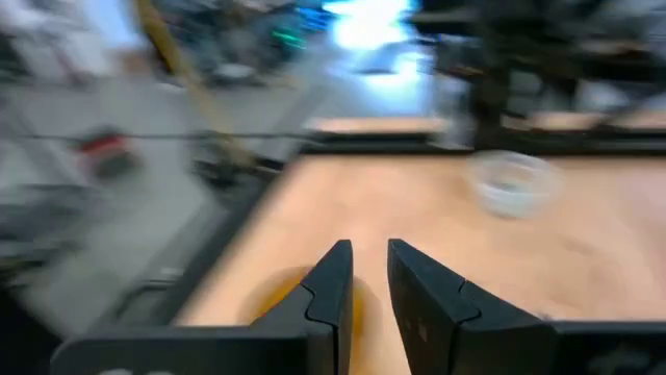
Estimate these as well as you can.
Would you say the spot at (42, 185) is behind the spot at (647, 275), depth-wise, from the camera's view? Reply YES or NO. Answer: YES
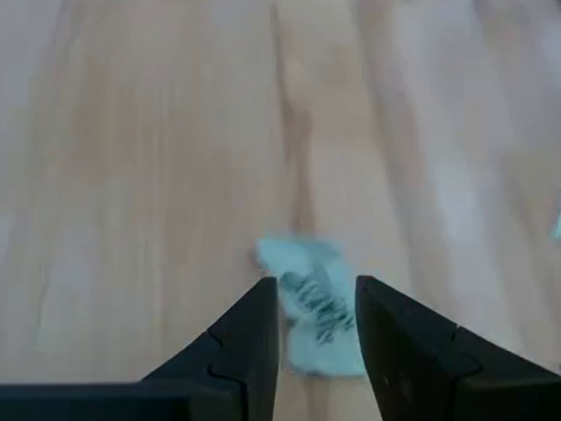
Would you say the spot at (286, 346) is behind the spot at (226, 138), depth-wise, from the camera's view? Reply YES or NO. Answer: NO
